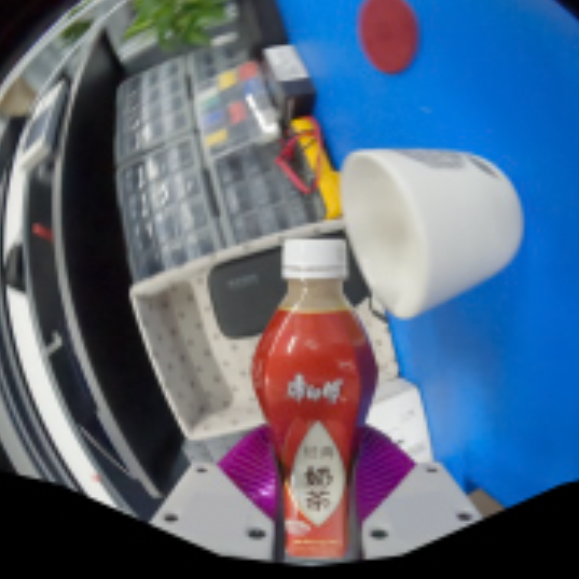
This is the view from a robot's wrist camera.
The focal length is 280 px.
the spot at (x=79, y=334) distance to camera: 32.5 cm.
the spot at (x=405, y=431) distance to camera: 33.6 cm.
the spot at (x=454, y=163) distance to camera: 10.7 cm.
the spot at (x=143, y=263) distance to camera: 46.4 cm.
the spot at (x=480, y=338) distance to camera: 18.4 cm.
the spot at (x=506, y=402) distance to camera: 15.7 cm.
